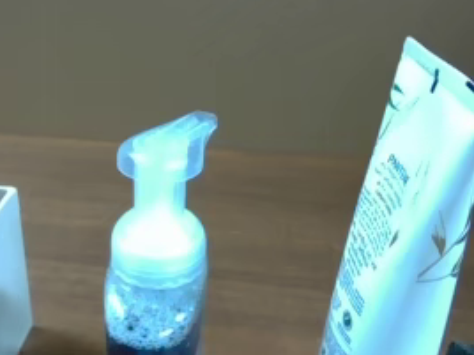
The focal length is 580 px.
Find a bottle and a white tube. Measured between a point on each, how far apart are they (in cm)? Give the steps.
Bottle: at (158, 264), depth ≈ 24.1 cm
White tube: at (402, 260), depth ≈ 21.4 cm
Offset across the image ≈ 9.2 cm
Depth offset = 24.1 − 21.4 = 2.7 cm
Straight-line distance = √(offset across the image² + depth offset²) = √(9.2² + 2.7²) = 9.6 cm
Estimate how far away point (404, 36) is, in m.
0.567
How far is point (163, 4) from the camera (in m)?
0.578
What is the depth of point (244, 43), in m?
0.587
